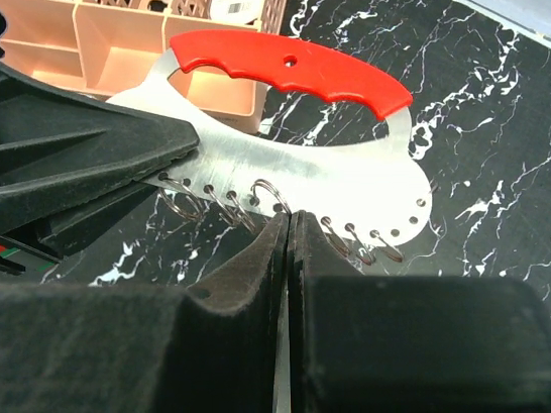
Should the TCP slide left or right to align with the orange slotted organiser @ x=95, y=43?
A: right B: left
B
How far forward, along the gripper's axis, is the orange slotted organiser @ x=95, y=43 from the tips of the jaws?
A: 41.3 cm B: 67.1 cm C: 15.7 cm D: 25.5 cm
D
What's the distance between the gripper's fingertips and the red grip @ x=295, y=65?
A: 10.7 cm B: 16.0 cm C: 7.2 cm D: 23.9 cm
C
